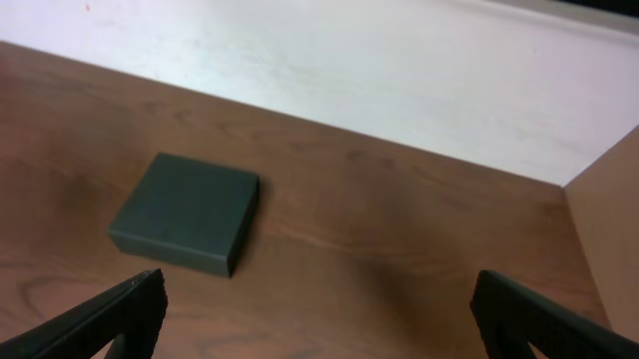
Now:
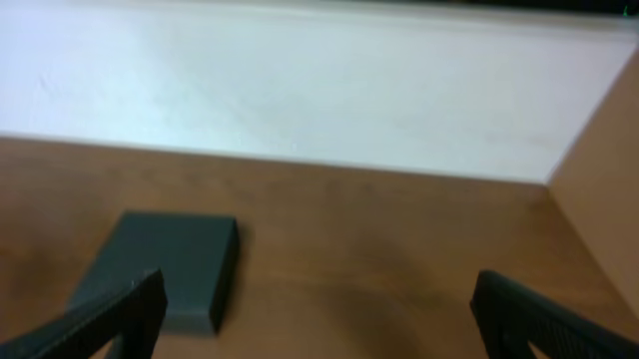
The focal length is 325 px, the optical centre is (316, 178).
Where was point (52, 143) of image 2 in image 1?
[93, 70]
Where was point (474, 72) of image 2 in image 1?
[520, 67]
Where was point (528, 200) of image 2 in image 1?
[542, 201]
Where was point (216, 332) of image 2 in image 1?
[230, 275]
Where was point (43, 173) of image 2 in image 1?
[85, 100]
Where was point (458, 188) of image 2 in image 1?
[476, 177]
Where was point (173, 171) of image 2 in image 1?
[204, 116]
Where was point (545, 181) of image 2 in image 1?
[564, 184]
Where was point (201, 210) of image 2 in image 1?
[227, 160]
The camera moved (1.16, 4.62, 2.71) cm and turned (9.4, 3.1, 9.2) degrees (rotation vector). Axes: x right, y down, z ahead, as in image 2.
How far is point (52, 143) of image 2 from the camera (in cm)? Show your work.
In image 1: (93, 70)
Lens distortion: small
Without the rotation = (93, 70) rotated by (-9.4, -3.1, -9.2) degrees = (63, 161)
Shift in y = 161 − 143 = 18 px
Pixels from centre = 161 − 178 = -17 px
Depth = (focal length × move down − pixels from centre × move ahead) / shift = (325 × 4.62 − (-17) × 2.71) / 18 = (1501.5 − (-46.07)) / 18 = 1547.57 / 18 = 86.0 cm
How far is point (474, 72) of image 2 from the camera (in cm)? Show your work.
In image 1: (520, 67)
Lens distortion: small
Without the rotation = (520, 67) rotated by (-9.4, -3.1, -9.2) degrees = (473, 99)
Shift in y = 99 − 72 = 27 px
Pixels from centre = 99 − 178 = -79 px
Depth = (focal length × move down − pixels from centre × move ahead) / shift = (325 × 4.62 − (-79) × 2.71) / 27 = (1501.5 − (-214.09)) / 27 = 1715.59 / 27 = 63.5 cm
